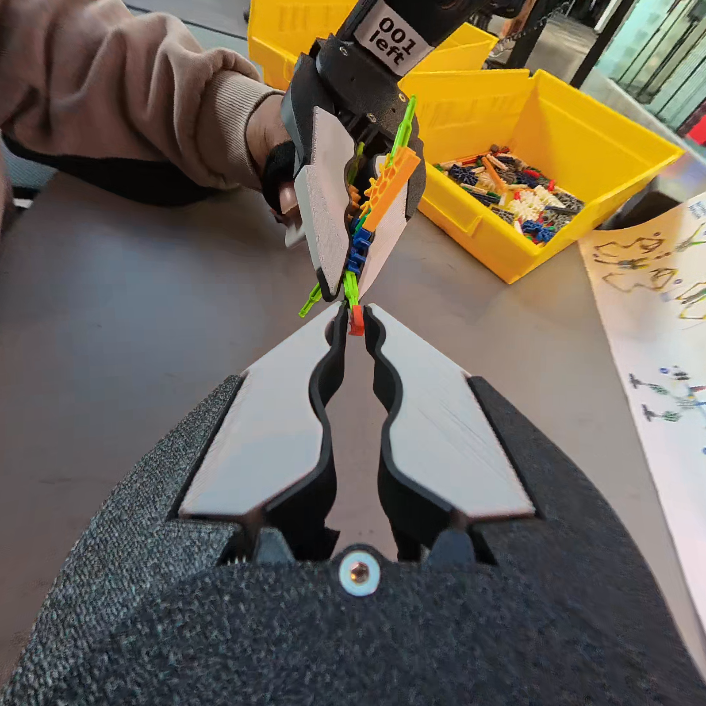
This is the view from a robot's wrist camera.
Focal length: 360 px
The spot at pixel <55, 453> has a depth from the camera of 182 mm.
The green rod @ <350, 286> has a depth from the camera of 164 mm.
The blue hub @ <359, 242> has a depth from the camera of 169 mm.
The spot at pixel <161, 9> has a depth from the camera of 2233 mm.
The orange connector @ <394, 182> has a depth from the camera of 154 mm.
